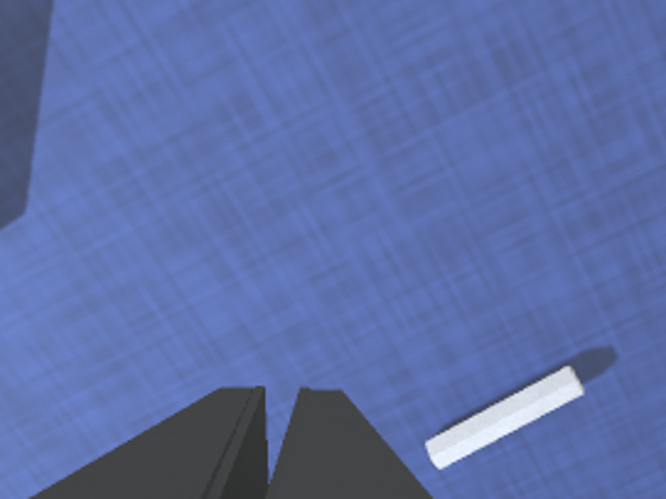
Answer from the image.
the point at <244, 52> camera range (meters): 0.13
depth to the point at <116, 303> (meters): 0.15
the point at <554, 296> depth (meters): 0.14
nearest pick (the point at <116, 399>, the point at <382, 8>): point at <382, 8>
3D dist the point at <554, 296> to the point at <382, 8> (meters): 0.07
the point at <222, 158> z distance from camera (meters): 0.14
